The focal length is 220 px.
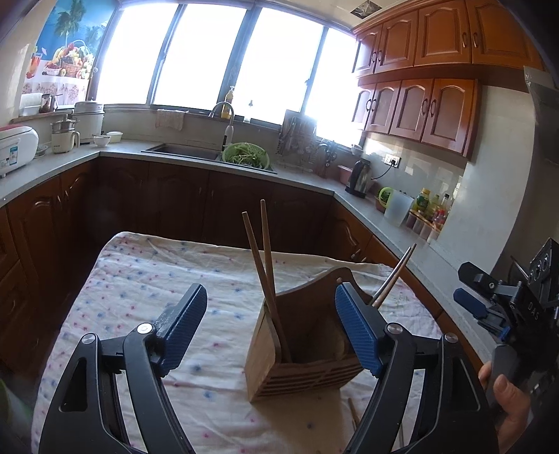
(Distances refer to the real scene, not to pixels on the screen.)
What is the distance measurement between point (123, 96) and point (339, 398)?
228.4cm

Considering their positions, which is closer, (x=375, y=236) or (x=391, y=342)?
(x=391, y=342)

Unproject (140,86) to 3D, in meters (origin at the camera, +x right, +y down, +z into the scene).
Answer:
(-1.114, -1.245, 1.323)

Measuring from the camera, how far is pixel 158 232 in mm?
1193

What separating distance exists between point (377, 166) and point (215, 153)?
1.320 meters

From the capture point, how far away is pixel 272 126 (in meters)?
1.565

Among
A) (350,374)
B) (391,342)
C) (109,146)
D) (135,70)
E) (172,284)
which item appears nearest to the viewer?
(391,342)

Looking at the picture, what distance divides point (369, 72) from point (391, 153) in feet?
2.210

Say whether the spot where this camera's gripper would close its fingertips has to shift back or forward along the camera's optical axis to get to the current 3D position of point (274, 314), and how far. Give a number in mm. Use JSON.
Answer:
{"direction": "forward", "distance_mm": 66}

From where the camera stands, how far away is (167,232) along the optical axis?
1205mm

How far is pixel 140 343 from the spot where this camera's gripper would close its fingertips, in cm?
8.4

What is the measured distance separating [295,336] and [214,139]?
1.549 m

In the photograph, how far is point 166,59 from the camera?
1268 mm

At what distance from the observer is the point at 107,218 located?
108.4 centimetres

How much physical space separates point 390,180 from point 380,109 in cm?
54.6

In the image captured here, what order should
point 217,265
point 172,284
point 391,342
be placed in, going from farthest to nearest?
point 217,265, point 172,284, point 391,342

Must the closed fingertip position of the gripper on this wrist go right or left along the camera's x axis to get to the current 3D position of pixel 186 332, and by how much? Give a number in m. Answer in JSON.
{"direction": "left", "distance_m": 0.037}

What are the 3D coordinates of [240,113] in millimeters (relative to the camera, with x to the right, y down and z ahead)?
(-224, -906, 1510)

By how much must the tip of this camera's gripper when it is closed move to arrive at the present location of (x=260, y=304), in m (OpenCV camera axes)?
(-0.014, 0.103, 0.248)

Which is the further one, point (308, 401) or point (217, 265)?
point (217, 265)

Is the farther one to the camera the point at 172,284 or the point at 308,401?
the point at 172,284

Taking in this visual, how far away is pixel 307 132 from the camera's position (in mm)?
1413

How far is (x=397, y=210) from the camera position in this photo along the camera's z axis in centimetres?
94.7

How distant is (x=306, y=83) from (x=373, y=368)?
2.000 metres

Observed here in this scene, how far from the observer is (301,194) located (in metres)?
1.215

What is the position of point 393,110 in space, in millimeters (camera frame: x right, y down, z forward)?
(803, -769, 1066)

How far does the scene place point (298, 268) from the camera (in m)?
0.491
